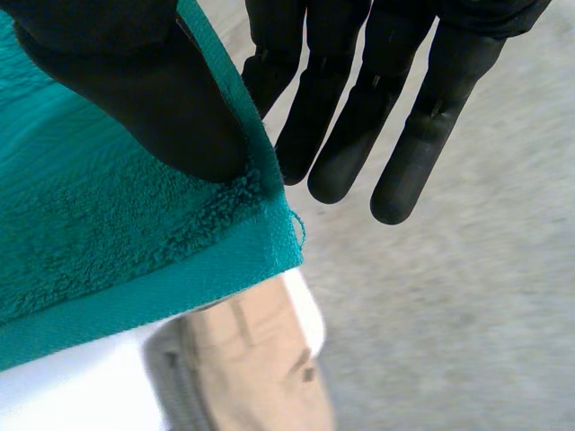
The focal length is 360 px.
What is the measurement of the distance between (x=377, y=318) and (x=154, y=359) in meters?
0.48

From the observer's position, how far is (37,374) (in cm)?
29.5

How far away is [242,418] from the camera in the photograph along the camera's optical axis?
0.33 metres

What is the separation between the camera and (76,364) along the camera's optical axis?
0.32 meters

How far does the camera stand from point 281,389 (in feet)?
1.19

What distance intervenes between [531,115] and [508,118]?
30mm

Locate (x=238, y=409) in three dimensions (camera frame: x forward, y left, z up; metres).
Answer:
(0.335, 0.044, -0.187)

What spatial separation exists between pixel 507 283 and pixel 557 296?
2.99 inches

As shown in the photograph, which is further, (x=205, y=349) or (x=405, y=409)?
(x=405, y=409)

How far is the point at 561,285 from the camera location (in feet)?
1.91

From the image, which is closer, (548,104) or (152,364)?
(152,364)

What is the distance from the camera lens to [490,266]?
0.62 m

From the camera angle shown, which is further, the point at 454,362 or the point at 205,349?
the point at 454,362

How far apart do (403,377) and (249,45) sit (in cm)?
74.0

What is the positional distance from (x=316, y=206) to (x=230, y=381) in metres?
0.43

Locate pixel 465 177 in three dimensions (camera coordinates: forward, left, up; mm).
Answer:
(598, -308, 60)

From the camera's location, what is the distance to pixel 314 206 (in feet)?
2.34

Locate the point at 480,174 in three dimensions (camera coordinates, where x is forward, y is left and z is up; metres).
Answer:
(0.588, -0.327, 0.064)

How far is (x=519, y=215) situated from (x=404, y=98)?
272mm

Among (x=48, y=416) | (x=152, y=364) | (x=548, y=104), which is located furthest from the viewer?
(x=548, y=104)

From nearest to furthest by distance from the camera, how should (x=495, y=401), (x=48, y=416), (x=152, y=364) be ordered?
(x=48, y=416)
(x=152, y=364)
(x=495, y=401)

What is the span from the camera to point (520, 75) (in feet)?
1.76

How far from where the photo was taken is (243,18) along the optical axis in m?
0.67
